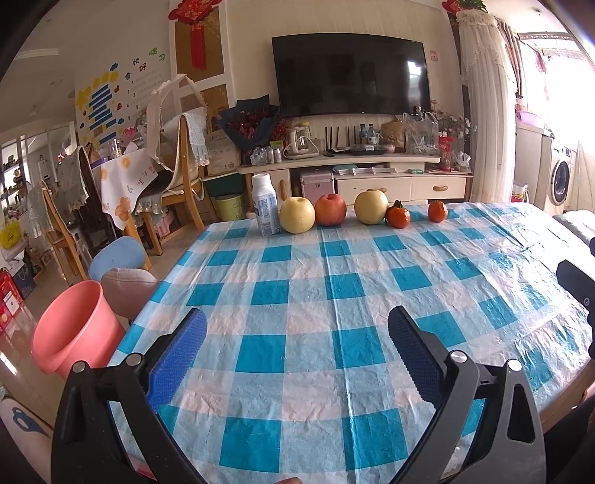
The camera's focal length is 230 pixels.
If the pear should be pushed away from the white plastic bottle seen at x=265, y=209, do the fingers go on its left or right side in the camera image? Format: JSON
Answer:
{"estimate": "left"}
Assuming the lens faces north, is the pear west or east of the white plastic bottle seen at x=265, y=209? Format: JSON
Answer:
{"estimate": "east"}
